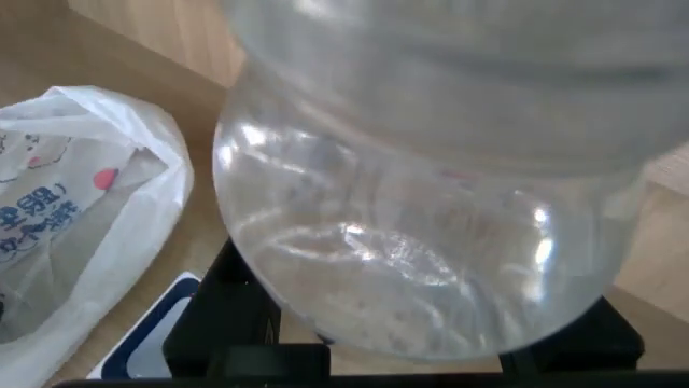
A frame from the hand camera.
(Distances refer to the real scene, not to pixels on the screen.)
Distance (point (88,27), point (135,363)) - 61.3 cm
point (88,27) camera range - 60.1 cm
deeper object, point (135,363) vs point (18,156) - Point (18,156)
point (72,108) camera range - 34.5 cm
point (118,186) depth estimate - 39.9 cm
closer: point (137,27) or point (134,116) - Point (134,116)
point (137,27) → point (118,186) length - 30.1 cm
